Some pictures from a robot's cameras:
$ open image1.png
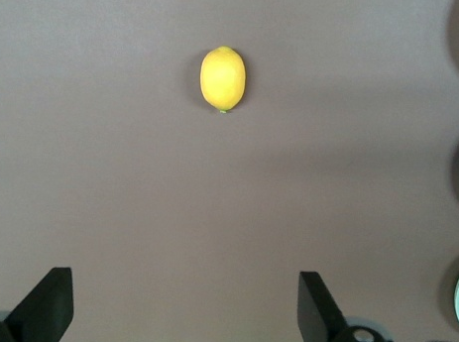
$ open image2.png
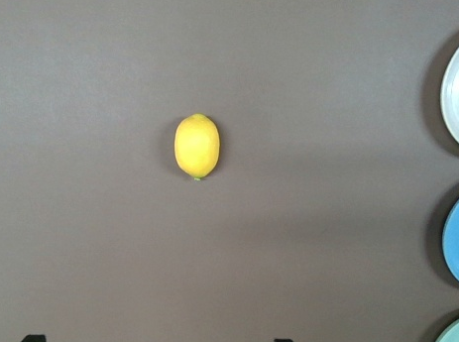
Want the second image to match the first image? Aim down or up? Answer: down
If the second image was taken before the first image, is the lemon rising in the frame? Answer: yes
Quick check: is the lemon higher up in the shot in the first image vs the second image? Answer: yes
